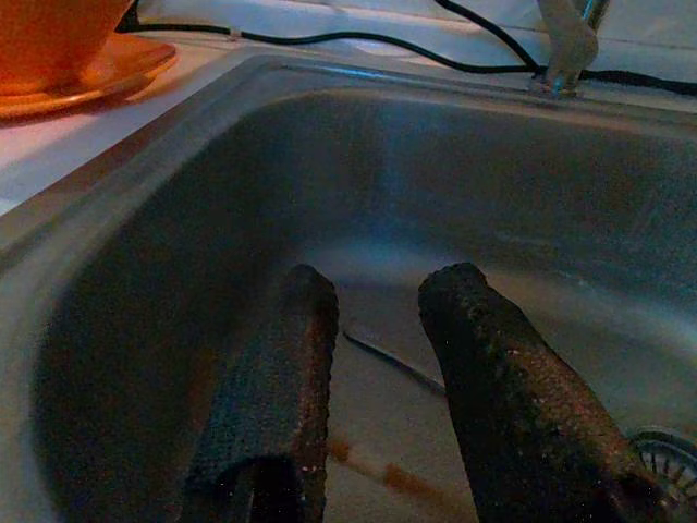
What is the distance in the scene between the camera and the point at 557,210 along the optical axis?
0.317 m

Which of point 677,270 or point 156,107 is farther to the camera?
point 677,270

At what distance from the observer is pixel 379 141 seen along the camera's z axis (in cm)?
31.4

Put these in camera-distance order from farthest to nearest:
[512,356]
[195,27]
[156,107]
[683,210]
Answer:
[195,27] > [683,210] > [156,107] > [512,356]

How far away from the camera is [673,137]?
284mm

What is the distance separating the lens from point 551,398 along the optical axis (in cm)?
6.0

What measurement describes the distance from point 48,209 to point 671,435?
39.0cm

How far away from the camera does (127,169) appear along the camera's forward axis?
0.188m

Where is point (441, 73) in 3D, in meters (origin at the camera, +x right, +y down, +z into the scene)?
(0.077, -0.151, 0.357)

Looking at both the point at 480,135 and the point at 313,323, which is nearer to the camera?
the point at 313,323

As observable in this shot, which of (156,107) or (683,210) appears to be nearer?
(156,107)

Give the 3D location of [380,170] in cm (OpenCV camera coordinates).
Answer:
(2.4, -6.4, 32.4)

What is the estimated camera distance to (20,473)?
0.280 feet

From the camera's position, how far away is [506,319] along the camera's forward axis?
7.4cm

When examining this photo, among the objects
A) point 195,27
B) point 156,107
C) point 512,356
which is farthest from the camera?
point 195,27

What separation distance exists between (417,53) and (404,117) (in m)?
0.097

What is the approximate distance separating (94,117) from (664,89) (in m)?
0.411

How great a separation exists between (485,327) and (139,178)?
6.47 inches

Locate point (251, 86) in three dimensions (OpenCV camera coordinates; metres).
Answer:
(-0.066, -0.115, 0.293)

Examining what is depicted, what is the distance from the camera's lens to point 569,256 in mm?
338

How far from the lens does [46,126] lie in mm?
216

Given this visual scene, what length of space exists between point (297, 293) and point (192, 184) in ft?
0.493

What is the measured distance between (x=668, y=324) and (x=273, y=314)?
372mm
